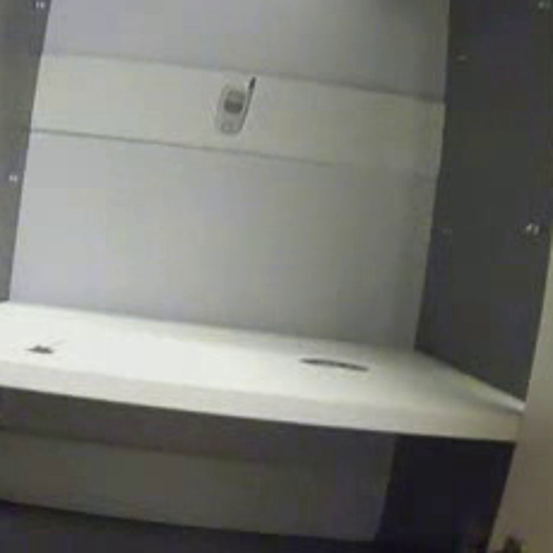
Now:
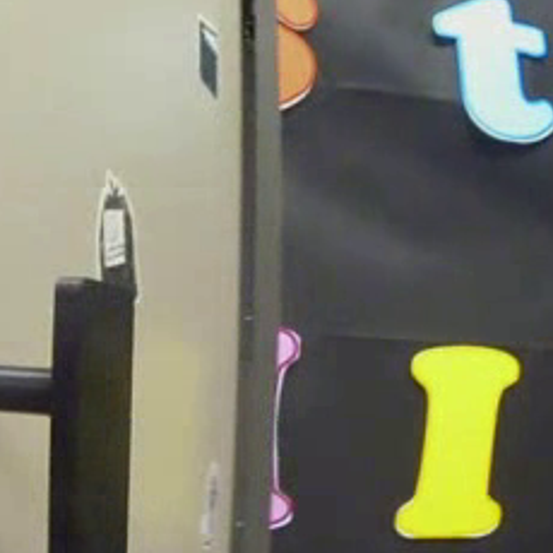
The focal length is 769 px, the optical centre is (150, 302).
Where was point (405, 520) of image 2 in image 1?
hidden
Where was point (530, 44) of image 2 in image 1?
out of view
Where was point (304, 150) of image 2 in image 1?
out of view
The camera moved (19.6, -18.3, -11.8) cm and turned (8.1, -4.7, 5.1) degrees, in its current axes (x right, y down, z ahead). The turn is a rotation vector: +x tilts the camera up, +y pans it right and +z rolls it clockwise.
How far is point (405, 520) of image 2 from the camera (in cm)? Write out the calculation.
In image 1: hidden, so can't triangulate
Estimated depth ≈ 91.2 cm
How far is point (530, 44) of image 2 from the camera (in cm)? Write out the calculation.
In image 1: out of view, so can't triangulate
Estimated depth ≈ 93.0 cm
